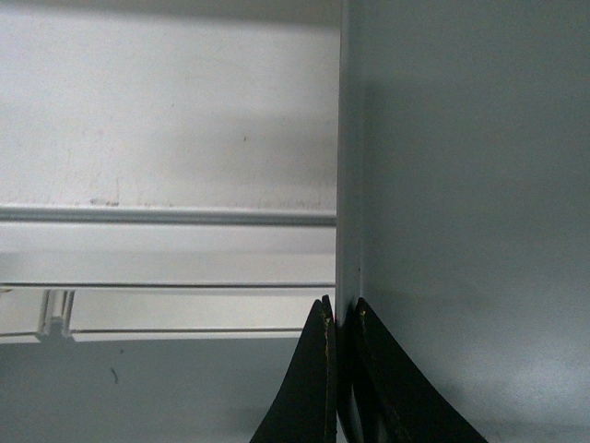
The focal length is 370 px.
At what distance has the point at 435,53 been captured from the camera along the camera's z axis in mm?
120

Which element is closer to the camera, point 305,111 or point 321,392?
point 321,392

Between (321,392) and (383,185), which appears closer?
(321,392)

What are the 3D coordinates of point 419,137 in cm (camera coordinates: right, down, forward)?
(3.6, -2.8, 11.5)

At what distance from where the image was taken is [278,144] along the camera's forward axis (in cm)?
21.8

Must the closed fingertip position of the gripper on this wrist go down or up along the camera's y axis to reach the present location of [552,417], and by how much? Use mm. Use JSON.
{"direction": "down", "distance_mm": 28}

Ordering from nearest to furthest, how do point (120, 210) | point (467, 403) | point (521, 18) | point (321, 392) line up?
point (321, 392)
point (467, 403)
point (521, 18)
point (120, 210)

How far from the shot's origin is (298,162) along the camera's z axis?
0.216 metres

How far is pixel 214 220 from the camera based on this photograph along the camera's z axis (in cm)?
20.7

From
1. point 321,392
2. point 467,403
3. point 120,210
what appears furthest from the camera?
point 120,210

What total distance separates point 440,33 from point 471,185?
5.1 centimetres

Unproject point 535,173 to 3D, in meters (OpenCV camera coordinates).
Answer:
(0.071, -0.017, 0.113)

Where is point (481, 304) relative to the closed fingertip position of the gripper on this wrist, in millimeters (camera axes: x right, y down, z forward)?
(42, -1, 5)

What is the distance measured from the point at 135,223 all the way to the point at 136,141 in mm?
48

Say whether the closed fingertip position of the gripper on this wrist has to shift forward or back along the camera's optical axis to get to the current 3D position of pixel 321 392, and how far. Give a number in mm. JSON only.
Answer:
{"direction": "back", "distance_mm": 33}

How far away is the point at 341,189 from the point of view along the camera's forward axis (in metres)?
0.110

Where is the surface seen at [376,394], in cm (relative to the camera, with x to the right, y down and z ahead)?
(1.4, 3.2, 7.2)

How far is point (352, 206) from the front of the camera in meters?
0.109

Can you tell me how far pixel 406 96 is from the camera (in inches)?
4.58

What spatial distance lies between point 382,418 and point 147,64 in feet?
0.773

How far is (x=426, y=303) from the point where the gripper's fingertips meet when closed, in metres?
0.026

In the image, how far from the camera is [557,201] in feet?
0.370

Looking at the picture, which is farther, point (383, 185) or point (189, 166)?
point (189, 166)

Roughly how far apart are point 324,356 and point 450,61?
0.331 feet

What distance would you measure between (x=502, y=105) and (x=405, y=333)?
3.04 inches

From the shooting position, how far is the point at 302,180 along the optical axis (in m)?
0.215
